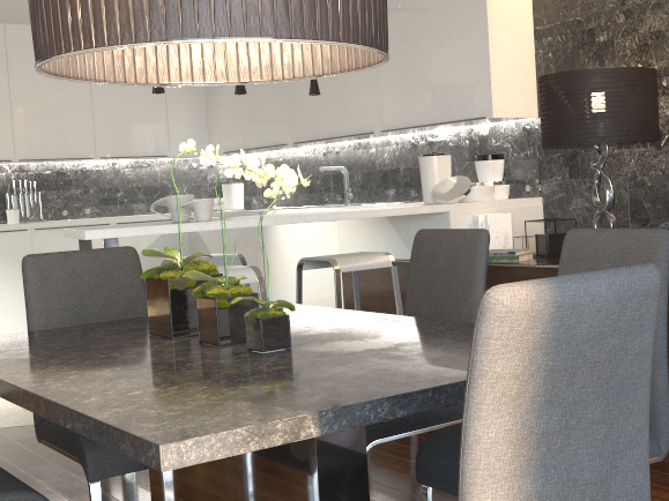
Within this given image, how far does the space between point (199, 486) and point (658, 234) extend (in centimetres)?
130

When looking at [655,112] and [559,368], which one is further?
[655,112]

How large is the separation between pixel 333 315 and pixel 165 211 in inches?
247

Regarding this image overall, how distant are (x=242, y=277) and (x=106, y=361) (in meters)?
0.38

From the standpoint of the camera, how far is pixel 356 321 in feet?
8.83

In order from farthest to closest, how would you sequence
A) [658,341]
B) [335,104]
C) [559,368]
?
[335,104] > [658,341] > [559,368]

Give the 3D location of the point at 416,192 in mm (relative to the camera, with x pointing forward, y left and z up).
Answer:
(6888, -560, 397)

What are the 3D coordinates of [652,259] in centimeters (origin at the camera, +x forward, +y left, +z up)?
(249, -80, -2)

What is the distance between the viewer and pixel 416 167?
686 cm

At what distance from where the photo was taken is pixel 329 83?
23.2 feet

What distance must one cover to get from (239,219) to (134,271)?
1456 mm

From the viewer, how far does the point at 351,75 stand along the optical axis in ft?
22.5

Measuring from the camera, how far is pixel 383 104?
21.6ft

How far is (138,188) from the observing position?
28.9 feet

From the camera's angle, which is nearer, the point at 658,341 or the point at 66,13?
the point at 66,13

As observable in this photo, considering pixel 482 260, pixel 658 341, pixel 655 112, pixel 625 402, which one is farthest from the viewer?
pixel 655 112

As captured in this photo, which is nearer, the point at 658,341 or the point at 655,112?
the point at 658,341

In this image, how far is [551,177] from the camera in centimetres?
580

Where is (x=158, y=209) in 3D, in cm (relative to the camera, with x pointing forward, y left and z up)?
(891, 149, 35)

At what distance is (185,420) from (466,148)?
497cm

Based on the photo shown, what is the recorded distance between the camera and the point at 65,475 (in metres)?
4.36

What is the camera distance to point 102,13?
2.06m

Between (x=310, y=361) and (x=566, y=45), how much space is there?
4011 millimetres
